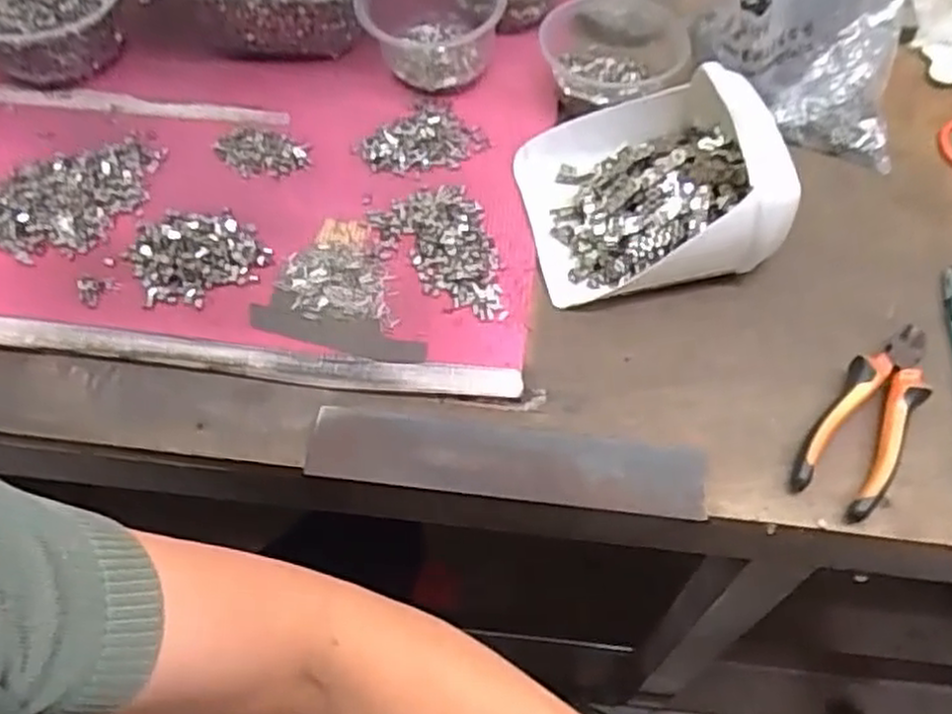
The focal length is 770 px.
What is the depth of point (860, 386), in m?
0.493
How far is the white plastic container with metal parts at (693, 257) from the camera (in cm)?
55.1
